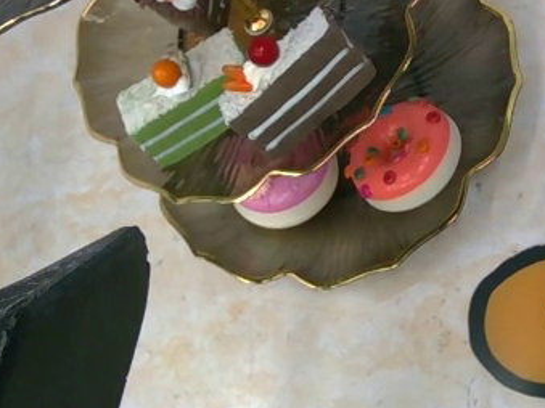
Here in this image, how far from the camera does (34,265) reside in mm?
540

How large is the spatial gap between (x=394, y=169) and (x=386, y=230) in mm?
37

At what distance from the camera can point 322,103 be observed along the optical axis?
1.006ft

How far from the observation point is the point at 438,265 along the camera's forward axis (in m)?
0.403

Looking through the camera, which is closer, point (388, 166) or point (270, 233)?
point (388, 166)

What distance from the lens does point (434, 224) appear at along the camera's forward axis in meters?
0.375

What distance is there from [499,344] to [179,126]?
205mm

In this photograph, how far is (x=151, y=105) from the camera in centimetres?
32.9

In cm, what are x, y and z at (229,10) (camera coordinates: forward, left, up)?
(36.3, 2.2, 10.1)

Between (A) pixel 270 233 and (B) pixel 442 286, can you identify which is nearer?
(B) pixel 442 286

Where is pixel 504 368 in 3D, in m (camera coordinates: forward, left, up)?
(0.366, -0.124, -0.088)

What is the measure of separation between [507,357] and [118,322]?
0.284 m

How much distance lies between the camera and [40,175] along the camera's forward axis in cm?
57.0

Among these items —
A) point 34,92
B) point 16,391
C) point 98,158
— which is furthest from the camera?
point 34,92

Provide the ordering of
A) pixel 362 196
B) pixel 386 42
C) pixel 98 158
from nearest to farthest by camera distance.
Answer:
pixel 386 42, pixel 362 196, pixel 98 158

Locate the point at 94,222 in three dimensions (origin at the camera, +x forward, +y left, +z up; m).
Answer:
(0.530, 0.126, -0.012)

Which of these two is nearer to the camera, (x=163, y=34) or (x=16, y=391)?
(x=16, y=391)

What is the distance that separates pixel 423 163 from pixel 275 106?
0.367 feet

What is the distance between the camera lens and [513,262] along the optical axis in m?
0.382

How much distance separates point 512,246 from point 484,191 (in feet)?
0.124

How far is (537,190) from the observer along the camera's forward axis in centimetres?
39.0

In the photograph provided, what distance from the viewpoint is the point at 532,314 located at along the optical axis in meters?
0.369
